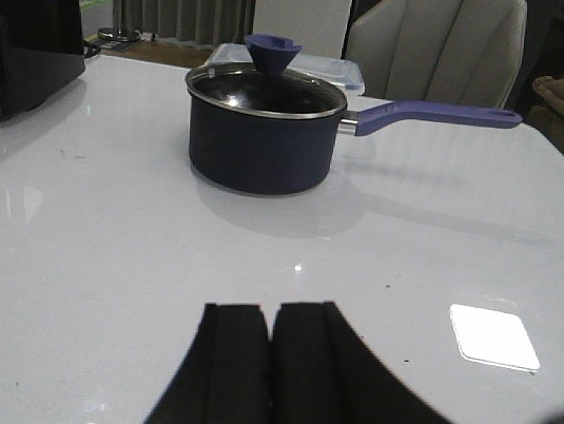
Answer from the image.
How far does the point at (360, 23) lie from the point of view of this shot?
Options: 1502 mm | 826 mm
1502 mm
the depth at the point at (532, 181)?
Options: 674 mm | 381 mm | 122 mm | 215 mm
674 mm
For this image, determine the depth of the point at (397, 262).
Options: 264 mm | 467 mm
467 mm
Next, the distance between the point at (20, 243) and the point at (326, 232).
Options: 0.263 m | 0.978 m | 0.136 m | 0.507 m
0.263 m
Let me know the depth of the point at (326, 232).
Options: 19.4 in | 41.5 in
19.4 in
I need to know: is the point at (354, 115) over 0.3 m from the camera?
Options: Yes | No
Yes
